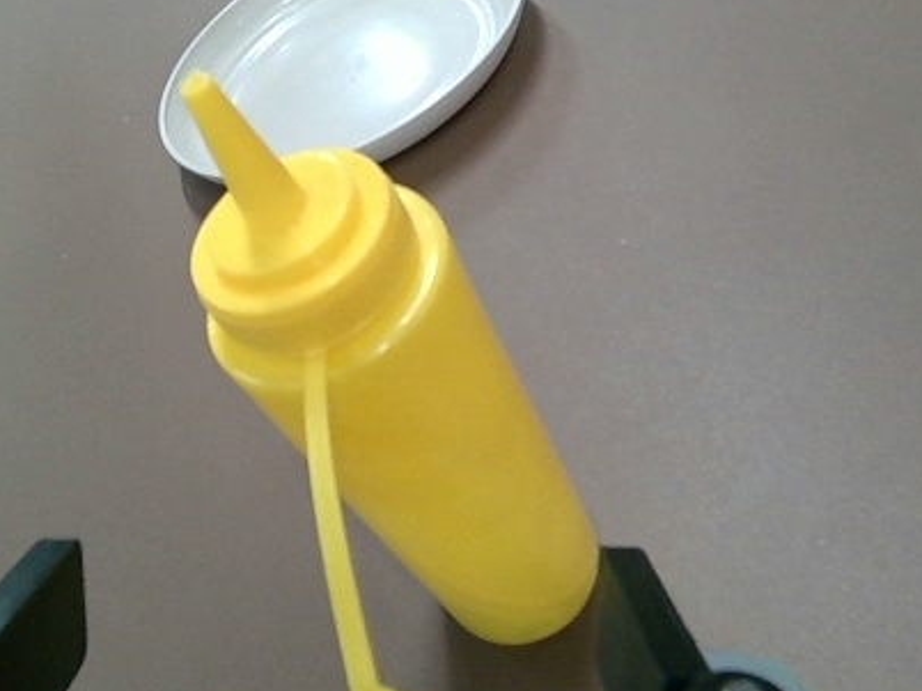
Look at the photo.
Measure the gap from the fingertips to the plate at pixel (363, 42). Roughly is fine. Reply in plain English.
The gap between the jaw tips and the plate at pixel (363, 42) is about 34 centimetres.
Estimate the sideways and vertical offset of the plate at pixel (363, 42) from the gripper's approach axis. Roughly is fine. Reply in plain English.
The sideways and vertical offset from the gripper's axis to the plate at pixel (363, 42) is 1 centimetre to the left and 13 centimetres up.
